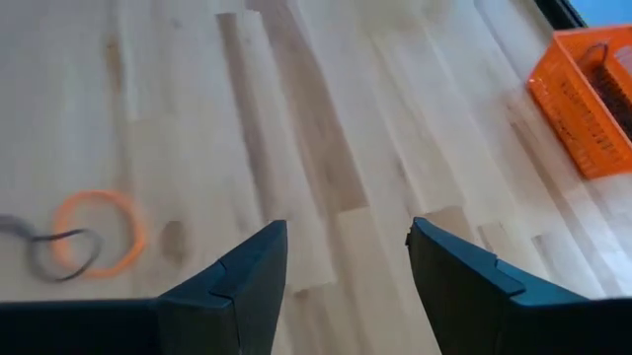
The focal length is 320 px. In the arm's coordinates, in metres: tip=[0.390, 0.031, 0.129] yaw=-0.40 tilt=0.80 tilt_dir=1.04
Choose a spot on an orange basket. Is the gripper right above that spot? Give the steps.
Orange basket: at (580, 80)
Spot straight below the gripper: (311, 280)
Gap right in the image ≈ 0.238 m
Gap up in the image ≈ 0.176 m
Image right, in the arm's axes = (cos(yaw), sin(yaw)) = (cos(-0.40), sin(-0.40)) = (0.921, -0.389)
Image up, in the arm's axes = (-sin(yaw), cos(yaw)) = (0.389, 0.921)
Move = gap right × image right + gap up × image up = 0.238 × (0.921, -0.389) + 0.176 × (0.389, 0.921) = (0.288, 0.070) m
New position = tip + move = (0.390, 0.031) + (0.288, 0.070) = (0.678, 0.101) m
Length of the move = √(0.288² + 0.070²) = 0.296 m
Lined up (within 0.02 m)? 0.296 ≥ 0.02, so no
